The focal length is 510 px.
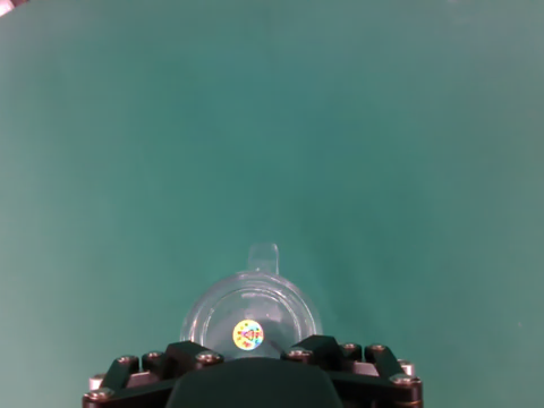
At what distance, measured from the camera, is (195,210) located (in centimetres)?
43.1

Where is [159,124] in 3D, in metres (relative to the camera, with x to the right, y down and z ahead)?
(-0.094, -0.067, 0.426)

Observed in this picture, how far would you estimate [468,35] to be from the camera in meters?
0.42

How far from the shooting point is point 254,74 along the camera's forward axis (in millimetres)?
422

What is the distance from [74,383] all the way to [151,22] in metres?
0.32

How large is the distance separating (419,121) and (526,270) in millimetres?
152

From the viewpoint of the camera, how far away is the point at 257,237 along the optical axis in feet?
1.42

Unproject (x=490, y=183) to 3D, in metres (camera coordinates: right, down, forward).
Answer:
(0.179, -0.017, 0.427)

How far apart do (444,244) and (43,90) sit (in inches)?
14.11

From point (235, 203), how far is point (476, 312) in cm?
22.3

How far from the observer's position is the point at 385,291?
1.429 ft

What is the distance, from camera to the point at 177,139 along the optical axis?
42.7 cm

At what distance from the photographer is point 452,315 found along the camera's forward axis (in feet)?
1.43

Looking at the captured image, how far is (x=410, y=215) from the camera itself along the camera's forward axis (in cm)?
43.0

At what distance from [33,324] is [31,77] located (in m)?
0.21

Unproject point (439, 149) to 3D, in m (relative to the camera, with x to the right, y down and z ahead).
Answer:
(0.137, -0.045, 0.425)

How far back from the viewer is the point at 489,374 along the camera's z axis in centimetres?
44.0

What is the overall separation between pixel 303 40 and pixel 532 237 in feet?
0.81
